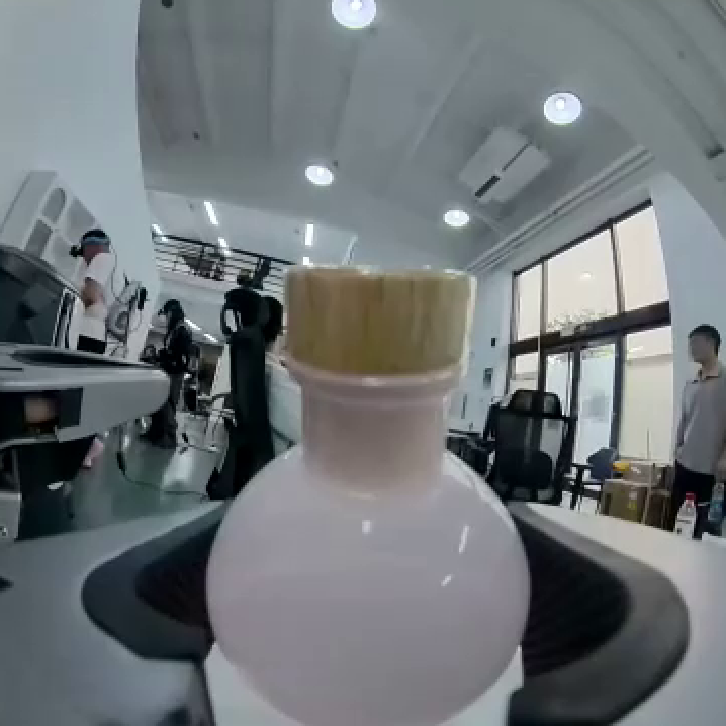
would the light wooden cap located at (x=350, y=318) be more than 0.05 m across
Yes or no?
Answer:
No.
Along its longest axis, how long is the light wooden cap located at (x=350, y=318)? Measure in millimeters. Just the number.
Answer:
42
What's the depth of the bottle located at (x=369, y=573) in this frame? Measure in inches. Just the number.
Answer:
2.3
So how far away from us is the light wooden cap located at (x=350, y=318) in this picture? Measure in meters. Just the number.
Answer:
0.063
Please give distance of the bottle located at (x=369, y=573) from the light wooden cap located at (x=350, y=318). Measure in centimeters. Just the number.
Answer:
5.6
